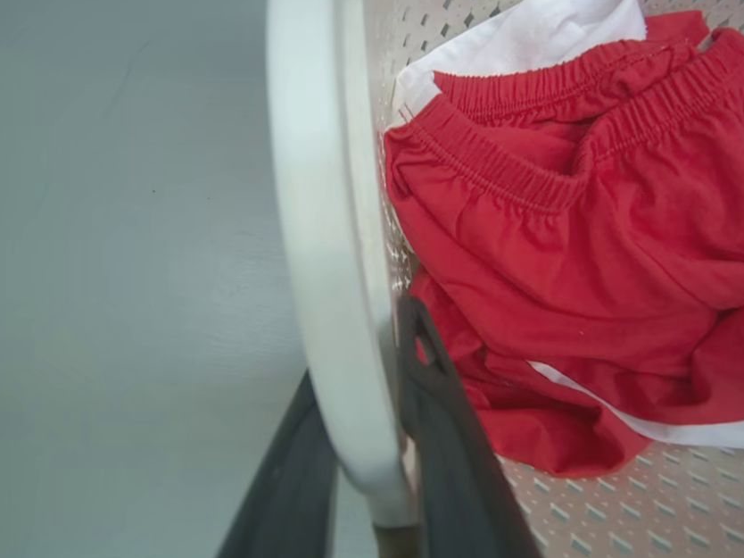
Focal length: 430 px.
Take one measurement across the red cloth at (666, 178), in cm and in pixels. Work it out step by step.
Real size ≈ 18.8 cm
Edge pixels: (654, 15), (686, 444)
Size in pixels = √((686 - 654)² + (444 - 15)²) = 430 px
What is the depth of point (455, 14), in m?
0.175
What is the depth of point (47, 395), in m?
0.212
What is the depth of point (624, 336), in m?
0.188
